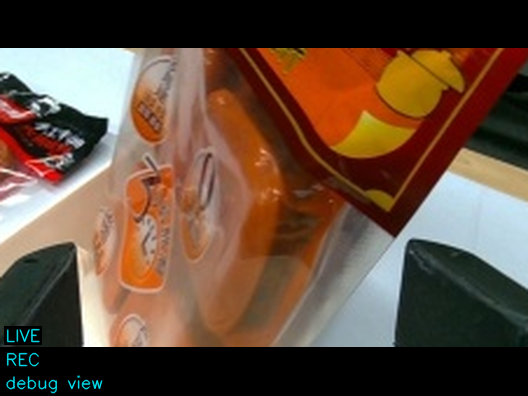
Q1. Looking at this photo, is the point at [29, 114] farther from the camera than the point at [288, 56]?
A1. yes

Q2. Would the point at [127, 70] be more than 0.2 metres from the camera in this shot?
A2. yes

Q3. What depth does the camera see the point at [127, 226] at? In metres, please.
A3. 0.207 metres

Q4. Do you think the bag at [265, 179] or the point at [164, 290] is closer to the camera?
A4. the bag at [265, 179]

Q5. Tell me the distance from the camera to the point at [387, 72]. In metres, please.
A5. 0.105 metres

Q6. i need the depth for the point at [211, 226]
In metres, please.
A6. 0.146 metres

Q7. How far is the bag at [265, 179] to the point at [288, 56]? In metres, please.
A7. 0.030 metres

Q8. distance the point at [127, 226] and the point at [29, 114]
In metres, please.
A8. 0.209 metres

